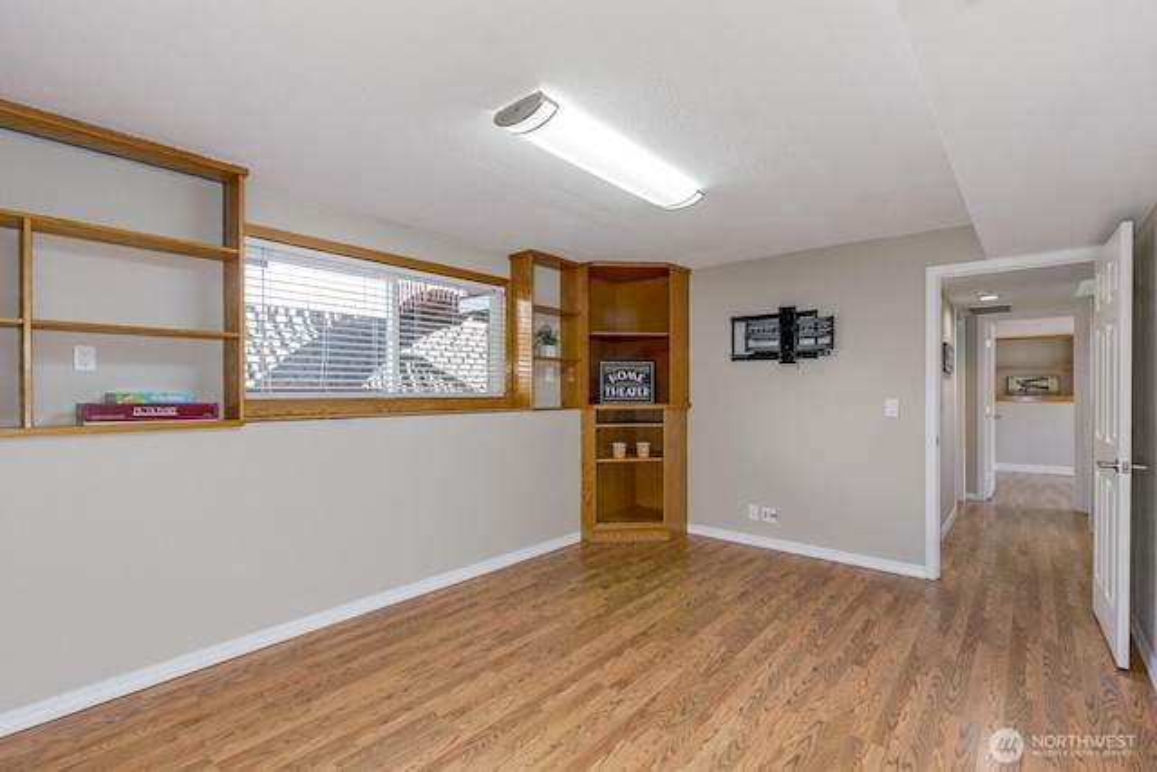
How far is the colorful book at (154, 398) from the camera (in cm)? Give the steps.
Edges: (103, 397), (194, 397)
Physical span ≈ 39.2 cm
Apparent span = 194 - 103 = 91 px
Focal length ≈ 570 px
Distance = focal length × physical span / apparent span = 570 × 39.2 / 91 = 245.5 cm
